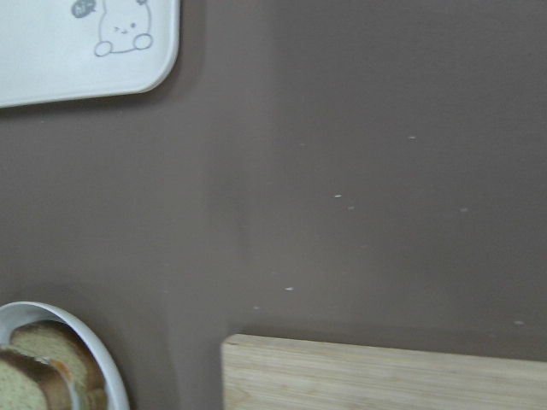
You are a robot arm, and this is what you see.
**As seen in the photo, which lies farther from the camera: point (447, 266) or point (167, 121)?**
Point (167, 121) lies farther out.

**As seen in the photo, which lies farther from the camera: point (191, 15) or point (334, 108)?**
Point (191, 15) lies farther out.

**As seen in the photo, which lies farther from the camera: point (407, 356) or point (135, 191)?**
Point (135, 191) lies farther out.

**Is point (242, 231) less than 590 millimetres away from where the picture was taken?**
Yep

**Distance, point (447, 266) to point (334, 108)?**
Looks like 116 millimetres.

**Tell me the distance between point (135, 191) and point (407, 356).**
229 millimetres

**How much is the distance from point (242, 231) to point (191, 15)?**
It's about 164 millimetres.

